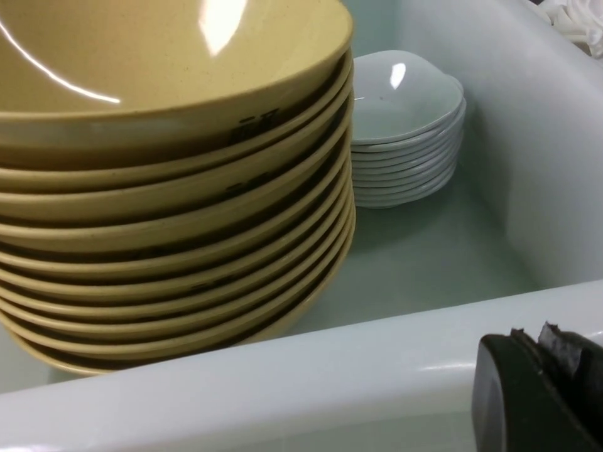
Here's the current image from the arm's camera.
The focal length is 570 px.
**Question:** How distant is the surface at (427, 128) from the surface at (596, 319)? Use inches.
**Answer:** About 9.4 inches.

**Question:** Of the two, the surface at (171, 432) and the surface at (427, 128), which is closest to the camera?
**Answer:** The surface at (171, 432).

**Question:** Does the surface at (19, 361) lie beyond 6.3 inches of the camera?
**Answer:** Yes.

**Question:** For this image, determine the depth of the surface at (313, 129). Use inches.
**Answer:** About 9.5 inches.

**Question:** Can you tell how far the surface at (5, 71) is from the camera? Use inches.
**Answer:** About 11.9 inches.

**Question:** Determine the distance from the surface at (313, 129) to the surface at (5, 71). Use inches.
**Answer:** About 6.9 inches.

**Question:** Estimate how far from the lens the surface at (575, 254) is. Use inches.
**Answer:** About 13.0 inches.

